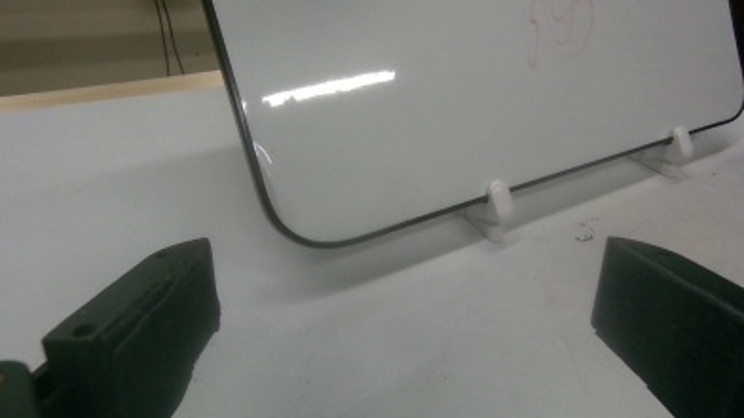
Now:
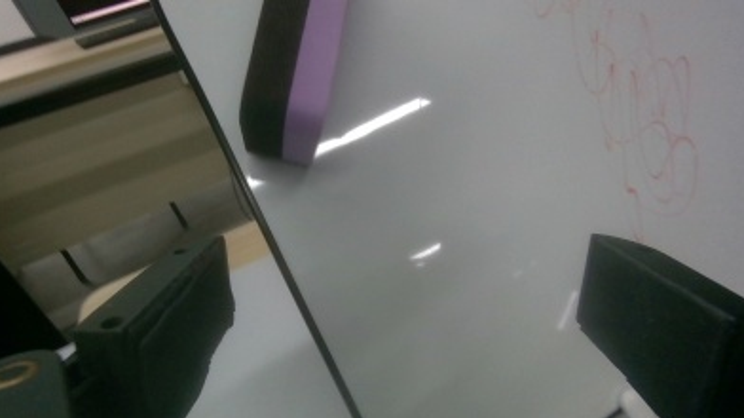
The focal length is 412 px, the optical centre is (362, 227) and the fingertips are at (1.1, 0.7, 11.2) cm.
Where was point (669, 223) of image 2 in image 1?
[560, 61]
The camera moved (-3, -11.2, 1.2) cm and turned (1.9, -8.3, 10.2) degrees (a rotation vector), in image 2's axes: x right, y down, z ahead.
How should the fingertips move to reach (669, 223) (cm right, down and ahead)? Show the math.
Same point in image 1: (560, 61)
Lens distortion: small
With the camera's turn undone = (560, 61) rotated by (-1.9, 8.3, -10.2) degrees = (601, 24)
Disparity in y = 24 - 223 = -199 px
Pixels from centre = 24 - 227 = -203 px
Depth = (focal length * move down - pixels from centre * move ahead) / disparity = (412 * (-11.2) - (-203) * 1.2) / (-199) = (-4614.4 - (-243.6)) / (-199) = -4370.8 / (-199) = 22.0 cm
Right of the camera = (x - centre x) * depth / focal length = (669 - 362) * 22.0 / 412 = 16.4 cm
Down from the camera = (y - centre y) * depth / focal length = (223 - 227) * 22.0 / 412 = -0.2 cm
From the fingertips = (right, down, depth) - fingertips = (16.4, -0.2, 22.0) - (1.1, 0.7, 11.2) = (15.3, -0.9, 10.8) cm
Between the fingers? no
